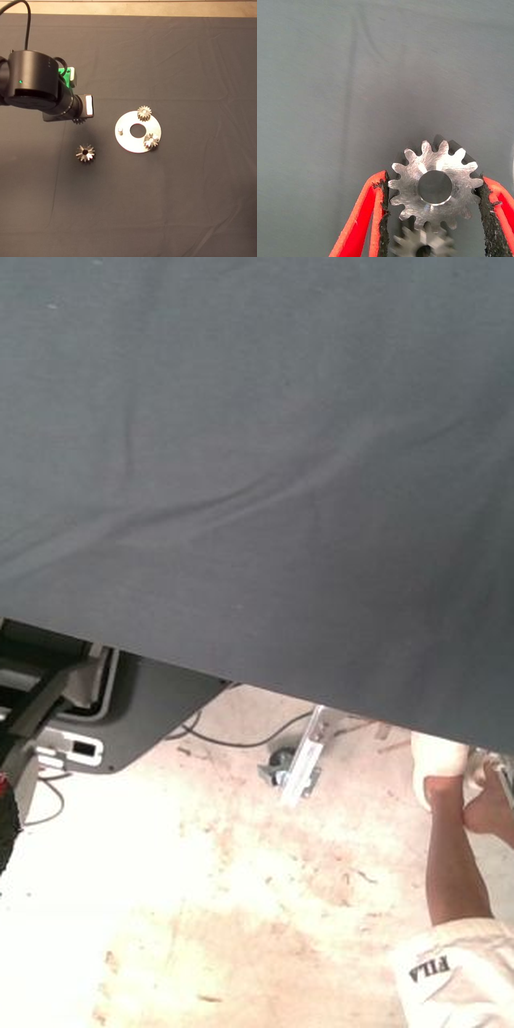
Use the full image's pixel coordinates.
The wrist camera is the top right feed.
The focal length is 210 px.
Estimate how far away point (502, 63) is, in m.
0.190
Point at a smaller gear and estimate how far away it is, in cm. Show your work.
Position in the image: (434, 186)
Edge pixels: (428, 221), (443, 140)
Apparent span = sqrt((443 - 428)**2 + (221 - 140)**2) = 82 px
Real span ~ 3.6 cm
Depth = focal length * real span / apparent span = 210 * 3.6 / 82 = 9.2 cm
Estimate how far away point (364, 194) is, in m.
0.077
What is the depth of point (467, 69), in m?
0.189
